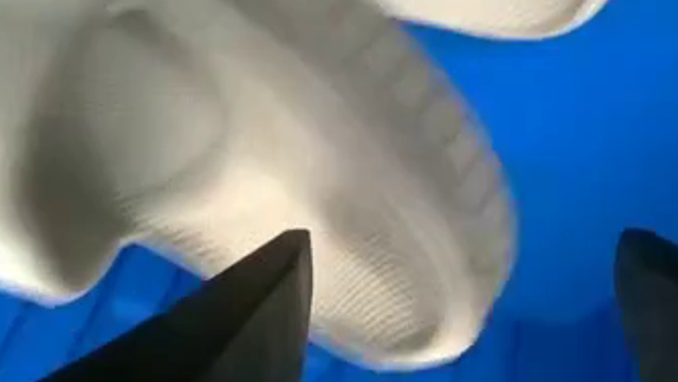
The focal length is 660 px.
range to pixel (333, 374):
11.9 in
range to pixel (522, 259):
12.5 in
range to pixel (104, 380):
2.5 in
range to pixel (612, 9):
7.3 in
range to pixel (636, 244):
3.7 in
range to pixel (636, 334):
3.7 in
